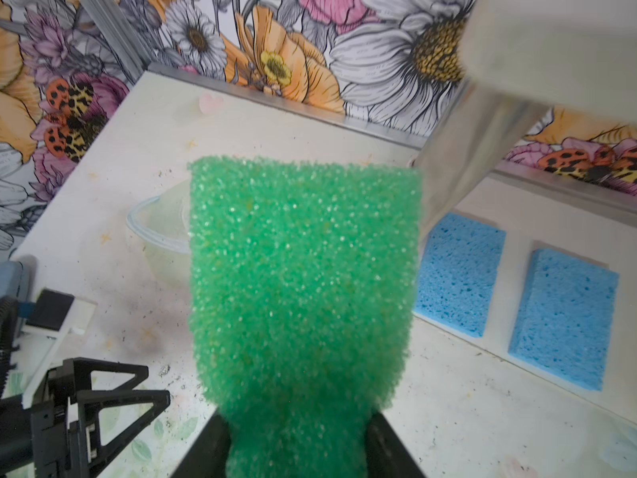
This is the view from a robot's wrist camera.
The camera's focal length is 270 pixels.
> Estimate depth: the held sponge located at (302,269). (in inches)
3.1
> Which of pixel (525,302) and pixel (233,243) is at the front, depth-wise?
pixel (233,243)
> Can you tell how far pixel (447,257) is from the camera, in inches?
12.6
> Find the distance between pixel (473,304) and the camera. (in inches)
11.9
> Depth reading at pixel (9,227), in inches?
18.4
